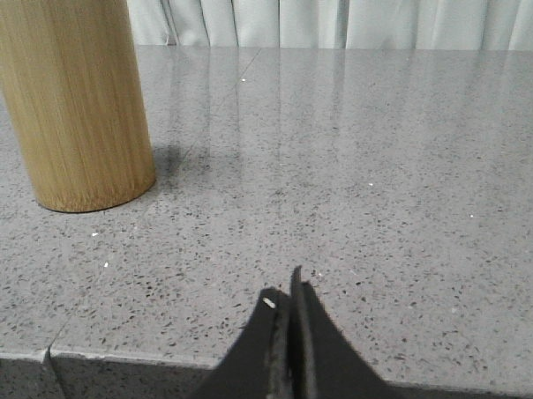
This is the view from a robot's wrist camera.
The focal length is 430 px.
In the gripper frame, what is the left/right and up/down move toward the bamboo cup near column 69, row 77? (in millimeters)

121 millimeters to the left and 50 millimeters up

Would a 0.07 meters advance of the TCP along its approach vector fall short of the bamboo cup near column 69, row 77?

yes

